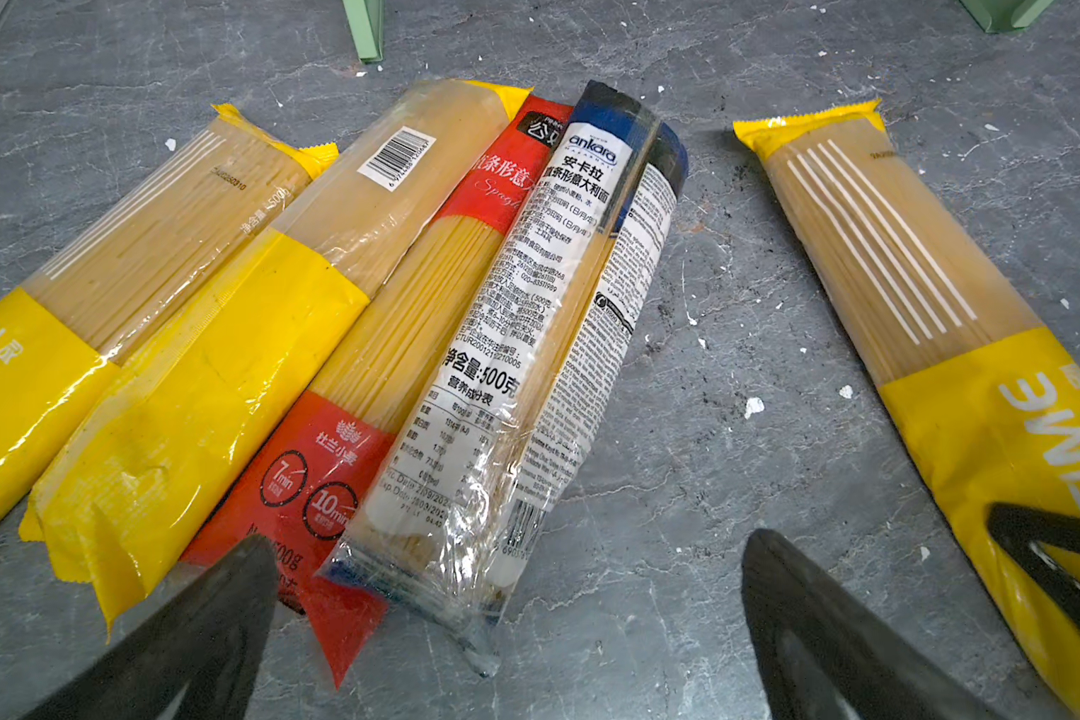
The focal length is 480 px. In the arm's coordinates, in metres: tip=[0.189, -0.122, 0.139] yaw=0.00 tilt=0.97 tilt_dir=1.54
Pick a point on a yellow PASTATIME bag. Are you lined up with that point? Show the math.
Yellow PASTATIME bag: pixel (1013, 432)
Going straight down, the gripper lands at: (493, 575)
Error right in the picture ≈ 0.219 m
Error up in the picture ≈ 0.047 m
Picture right, in the arm's axes = (cos(yaw), sin(yaw)) = (cos(0.00), sin(0.00)) = (1.000, 0.000)
Picture up, in the arm's axes = (-sin(yaw), cos(yaw)) = (0.000, 1.000)
Move = error right × picture right + error up × picture up = 0.219 × (1.000, 0.000) + 0.047 × (0.000, 1.000) = (0.219, 0.047) m
Target = tip + move = (0.189, -0.122) + (0.219, 0.047) = (0.408, -0.075) m
Distance to move = √(0.219² + 0.047²) = 0.224 m
Lined up (within 0.02 m)? 0.224 ≥ 0.02, so no
